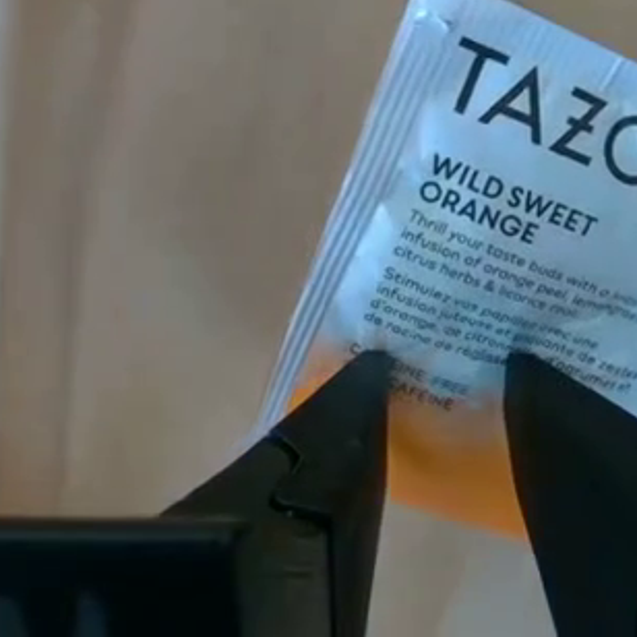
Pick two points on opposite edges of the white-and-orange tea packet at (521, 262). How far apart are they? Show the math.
Physical size ≈ 8.1 cm
Edge pixels: (418, 503), (613, 51)
Size in the image = √((613 - 418)² + (503 - 51)²) = 492 px
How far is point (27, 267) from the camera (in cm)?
9.5
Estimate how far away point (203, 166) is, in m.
0.092
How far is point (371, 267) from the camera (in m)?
0.100
